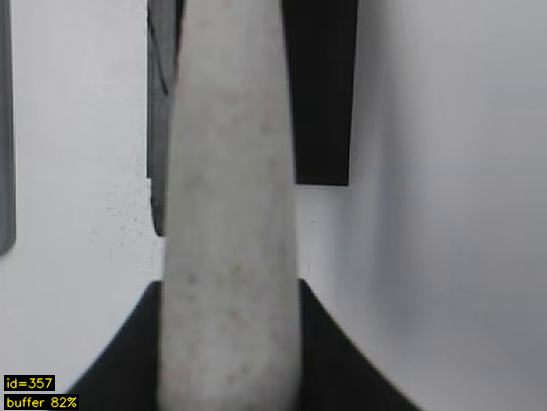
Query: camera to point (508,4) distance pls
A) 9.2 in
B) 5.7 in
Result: A
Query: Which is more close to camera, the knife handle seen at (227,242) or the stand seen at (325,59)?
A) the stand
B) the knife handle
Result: B
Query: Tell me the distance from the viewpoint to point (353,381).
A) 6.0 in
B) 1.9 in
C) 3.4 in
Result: C
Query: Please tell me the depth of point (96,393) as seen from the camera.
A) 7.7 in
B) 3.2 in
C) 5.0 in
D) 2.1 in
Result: B
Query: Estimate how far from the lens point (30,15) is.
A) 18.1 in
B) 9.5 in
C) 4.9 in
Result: B
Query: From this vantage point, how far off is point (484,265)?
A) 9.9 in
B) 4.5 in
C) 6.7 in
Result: A
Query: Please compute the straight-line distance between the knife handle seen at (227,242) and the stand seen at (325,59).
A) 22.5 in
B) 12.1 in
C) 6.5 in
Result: C
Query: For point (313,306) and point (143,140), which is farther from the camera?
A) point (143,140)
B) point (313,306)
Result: A
